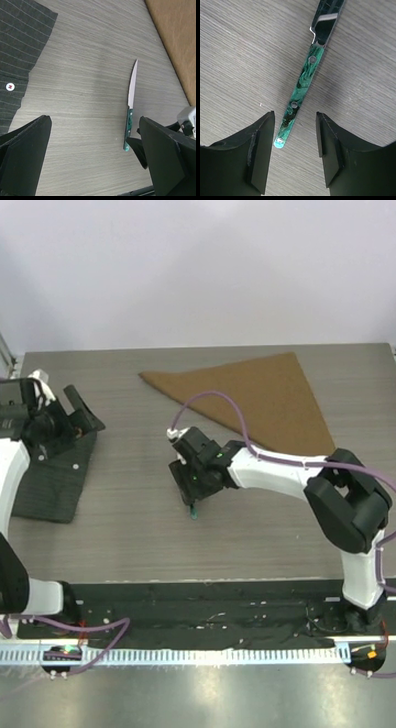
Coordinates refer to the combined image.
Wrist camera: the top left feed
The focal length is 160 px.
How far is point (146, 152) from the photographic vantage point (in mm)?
129

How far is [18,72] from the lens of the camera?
0.747 feet

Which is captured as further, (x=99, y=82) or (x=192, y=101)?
(x=192, y=101)

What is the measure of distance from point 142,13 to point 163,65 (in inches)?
5.81

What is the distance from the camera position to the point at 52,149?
0.318 m

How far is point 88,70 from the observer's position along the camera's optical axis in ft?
1.052

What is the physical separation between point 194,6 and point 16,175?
0.564m

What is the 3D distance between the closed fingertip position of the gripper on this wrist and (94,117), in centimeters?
20.5

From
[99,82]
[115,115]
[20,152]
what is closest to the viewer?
[20,152]

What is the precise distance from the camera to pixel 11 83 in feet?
0.743

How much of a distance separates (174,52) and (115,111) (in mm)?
239

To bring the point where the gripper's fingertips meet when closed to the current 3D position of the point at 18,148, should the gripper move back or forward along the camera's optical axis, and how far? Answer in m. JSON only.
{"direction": "back", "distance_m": 0.063}

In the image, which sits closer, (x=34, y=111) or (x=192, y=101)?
(x=34, y=111)

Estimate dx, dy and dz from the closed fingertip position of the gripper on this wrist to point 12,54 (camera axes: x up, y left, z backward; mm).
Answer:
(77, 110, -62)

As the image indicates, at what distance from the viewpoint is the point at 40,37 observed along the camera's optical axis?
225 mm

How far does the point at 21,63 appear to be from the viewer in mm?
224

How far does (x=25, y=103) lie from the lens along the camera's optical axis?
27.3 cm

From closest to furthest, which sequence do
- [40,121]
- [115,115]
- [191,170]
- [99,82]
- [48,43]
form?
1. [191,170]
2. [40,121]
3. [48,43]
4. [99,82]
5. [115,115]

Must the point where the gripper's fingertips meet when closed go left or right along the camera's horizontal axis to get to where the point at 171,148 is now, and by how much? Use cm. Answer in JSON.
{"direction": "right", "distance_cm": 4.2}

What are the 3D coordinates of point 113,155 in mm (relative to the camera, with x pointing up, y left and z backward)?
(-148, -39, -409)

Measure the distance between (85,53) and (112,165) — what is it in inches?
11.40

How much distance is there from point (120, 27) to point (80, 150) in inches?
10.96

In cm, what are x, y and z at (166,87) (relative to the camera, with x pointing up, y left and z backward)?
(3.0, -19.9, -46.2)

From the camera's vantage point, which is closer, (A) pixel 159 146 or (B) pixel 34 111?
(A) pixel 159 146

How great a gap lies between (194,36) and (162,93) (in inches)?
7.83

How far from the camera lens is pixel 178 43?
439 millimetres

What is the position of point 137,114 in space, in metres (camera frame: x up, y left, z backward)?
(-0.044, -0.104, -0.422)
